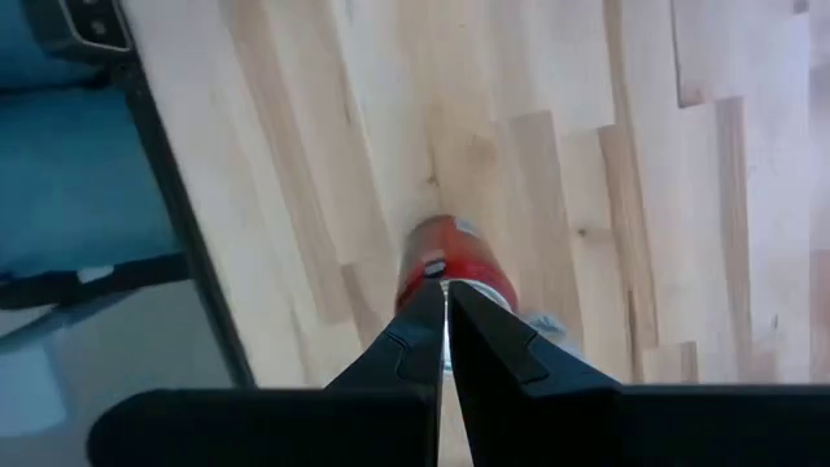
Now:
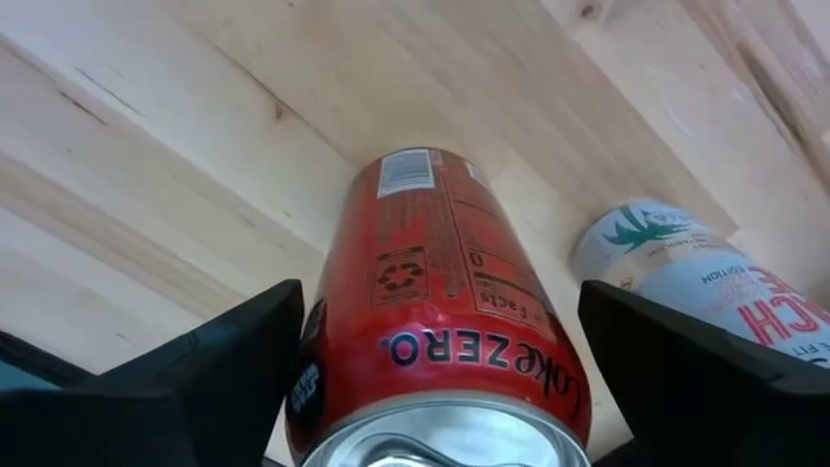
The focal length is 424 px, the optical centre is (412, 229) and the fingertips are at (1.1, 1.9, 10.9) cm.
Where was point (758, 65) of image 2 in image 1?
[632, 302]
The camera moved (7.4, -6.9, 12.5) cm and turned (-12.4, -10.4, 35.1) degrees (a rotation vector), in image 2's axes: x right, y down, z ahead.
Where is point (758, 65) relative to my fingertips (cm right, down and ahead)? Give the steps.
Match in image 1: (632, 302)
Lens distortion: small
Without the rotation = (632, 302) rotated by (12.4, 10.4, -35.1) degrees = (716, 33)
Shift in x = 716 − 758 = -42 px
Pixels from centre = 716 − 412 = 304 px
Depth = (focal length × move right − pixels from centre × move ahead) / shift = (424 × 7.4 − 304 × 12.5) / (-42) = (3137.6 − 3800) / (-42) = -662.4 / (-42) = 15.8 cm
Right of the camera ≈ 13.1 cm
Down from the camera ≈ -6.2 cm
From the fingertips = (right, down, depth) − fingertips = (13.1, -6.2, 15.8) − (1.1, 1.9, 10.9) = (12.0, -8.1, 4.9) cm
Would closing now pinch that exact spot? no
